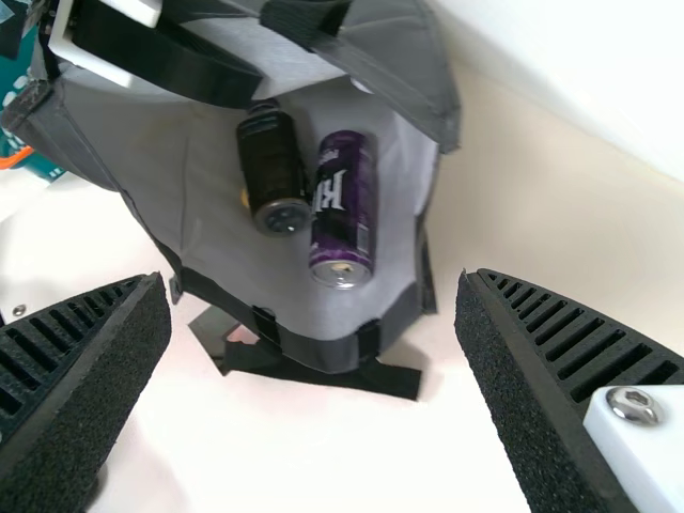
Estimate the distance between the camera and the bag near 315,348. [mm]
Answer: 373 mm
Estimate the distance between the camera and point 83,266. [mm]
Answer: 483 mm
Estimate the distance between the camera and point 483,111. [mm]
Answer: 466 mm
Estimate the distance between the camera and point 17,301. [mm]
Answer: 481 mm
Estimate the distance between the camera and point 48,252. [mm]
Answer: 502 mm
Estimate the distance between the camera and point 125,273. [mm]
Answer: 467 mm
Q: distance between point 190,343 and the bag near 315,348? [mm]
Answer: 133 mm
